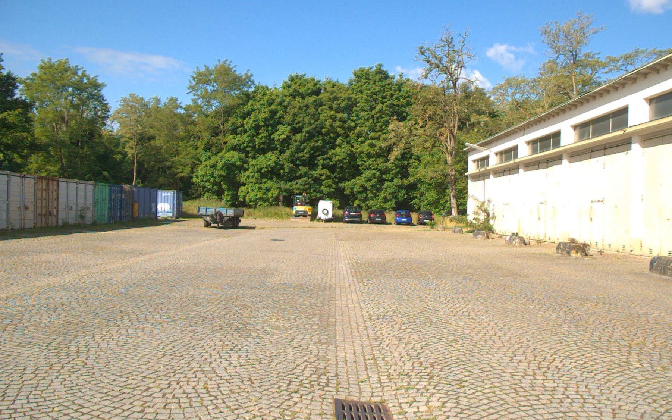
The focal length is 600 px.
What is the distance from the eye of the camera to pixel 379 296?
10.8m

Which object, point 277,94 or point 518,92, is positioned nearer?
point 518,92

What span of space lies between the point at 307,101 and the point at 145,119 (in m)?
20.0

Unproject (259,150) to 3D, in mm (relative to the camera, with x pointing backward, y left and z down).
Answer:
(-73931, 9348, -6975)

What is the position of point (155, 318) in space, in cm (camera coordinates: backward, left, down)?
(-798, 237, 136)

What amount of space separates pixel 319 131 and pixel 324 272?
60.0 metres

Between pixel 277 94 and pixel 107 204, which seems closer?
pixel 107 204

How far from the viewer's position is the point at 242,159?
7291cm

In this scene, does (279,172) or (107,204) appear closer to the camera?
(107,204)

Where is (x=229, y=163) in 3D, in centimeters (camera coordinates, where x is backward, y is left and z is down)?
(-7192, 1269, -530)

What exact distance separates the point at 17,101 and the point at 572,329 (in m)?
60.2

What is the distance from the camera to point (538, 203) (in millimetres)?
29056

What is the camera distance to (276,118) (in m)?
72.1

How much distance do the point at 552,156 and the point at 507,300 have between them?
735 inches

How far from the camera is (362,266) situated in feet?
52.7

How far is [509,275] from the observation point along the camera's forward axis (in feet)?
44.4

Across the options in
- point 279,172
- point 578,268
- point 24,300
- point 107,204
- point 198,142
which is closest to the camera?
point 24,300

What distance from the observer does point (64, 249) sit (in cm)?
1944

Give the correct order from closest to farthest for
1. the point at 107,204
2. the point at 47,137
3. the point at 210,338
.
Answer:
1. the point at 210,338
2. the point at 107,204
3. the point at 47,137

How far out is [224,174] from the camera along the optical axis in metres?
71.0

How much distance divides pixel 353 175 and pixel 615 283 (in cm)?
6479

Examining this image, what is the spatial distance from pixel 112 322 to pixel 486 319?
498cm

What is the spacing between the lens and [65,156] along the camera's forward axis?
6585 centimetres
